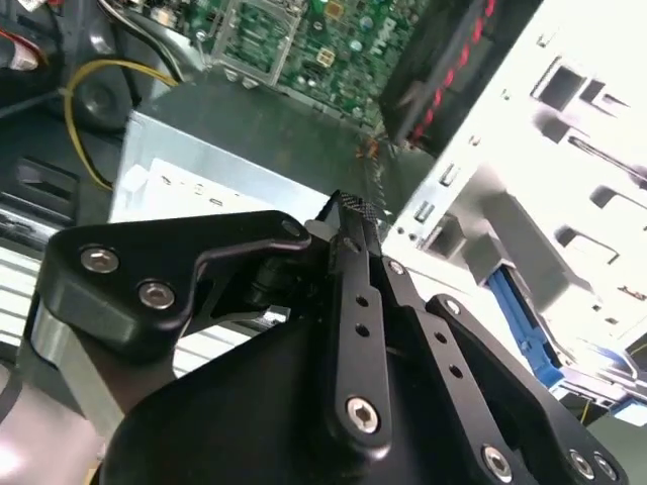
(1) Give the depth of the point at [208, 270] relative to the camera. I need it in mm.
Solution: 89 millimetres, roughly.
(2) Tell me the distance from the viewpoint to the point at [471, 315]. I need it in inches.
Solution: It's roughly 4.5 inches from the lens.
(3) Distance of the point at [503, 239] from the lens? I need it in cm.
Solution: It's 34.1 centimetres away.
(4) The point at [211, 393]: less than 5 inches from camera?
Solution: yes
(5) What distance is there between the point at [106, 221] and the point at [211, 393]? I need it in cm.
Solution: About 21.0 centimetres, straight-line.
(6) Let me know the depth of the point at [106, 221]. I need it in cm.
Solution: Depth: 23.9 centimetres.
